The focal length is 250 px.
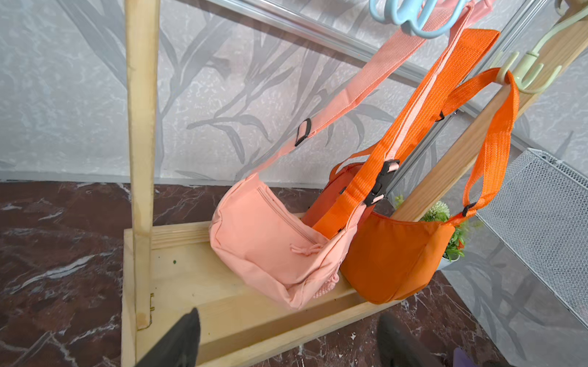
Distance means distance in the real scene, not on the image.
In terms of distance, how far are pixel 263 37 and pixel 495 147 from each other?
1.379 ft

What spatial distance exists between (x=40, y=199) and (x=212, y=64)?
0.390 meters

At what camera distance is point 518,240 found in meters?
0.652

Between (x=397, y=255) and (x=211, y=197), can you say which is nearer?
(x=397, y=255)

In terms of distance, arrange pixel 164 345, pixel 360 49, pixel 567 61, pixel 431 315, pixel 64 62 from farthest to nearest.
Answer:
pixel 431 315 → pixel 360 49 → pixel 64 62 → pixel 567 61 → pixel 164 345

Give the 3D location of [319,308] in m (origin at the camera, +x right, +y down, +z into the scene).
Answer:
(0.052, 0.238, 0.498)

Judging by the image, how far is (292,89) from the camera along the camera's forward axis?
1.905 feet

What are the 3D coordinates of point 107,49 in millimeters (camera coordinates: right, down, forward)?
(-309, -208, 402)

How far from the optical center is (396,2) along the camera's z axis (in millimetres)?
209

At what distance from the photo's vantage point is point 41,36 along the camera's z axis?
0.361m

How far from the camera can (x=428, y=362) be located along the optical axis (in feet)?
0.224

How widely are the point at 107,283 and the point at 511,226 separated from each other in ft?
3.027

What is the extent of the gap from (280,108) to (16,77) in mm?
464

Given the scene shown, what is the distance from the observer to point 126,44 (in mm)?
142

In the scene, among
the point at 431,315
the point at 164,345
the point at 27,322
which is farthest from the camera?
the point at 431,315

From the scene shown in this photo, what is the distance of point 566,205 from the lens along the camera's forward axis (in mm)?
579

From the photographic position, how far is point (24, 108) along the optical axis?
40.8 cm

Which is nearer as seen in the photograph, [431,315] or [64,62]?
[64,62]

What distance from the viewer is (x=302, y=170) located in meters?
0.776

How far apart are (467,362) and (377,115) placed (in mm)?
600

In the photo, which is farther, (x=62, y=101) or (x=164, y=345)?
(x=62, y=101)

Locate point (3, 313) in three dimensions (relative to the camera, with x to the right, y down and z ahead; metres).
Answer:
(-0.388, 0.163, 0.315)

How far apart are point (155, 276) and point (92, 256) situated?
0.353 ft
